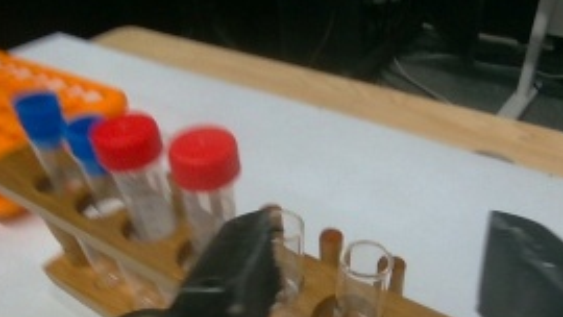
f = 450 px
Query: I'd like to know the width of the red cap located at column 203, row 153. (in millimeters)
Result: around 20 millimeters
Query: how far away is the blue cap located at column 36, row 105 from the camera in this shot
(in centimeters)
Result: around 17.1 centimeters
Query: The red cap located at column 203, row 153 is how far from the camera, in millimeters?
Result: around 132 millimeters
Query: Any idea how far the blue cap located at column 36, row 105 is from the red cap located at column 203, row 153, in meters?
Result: around 0.089 meters
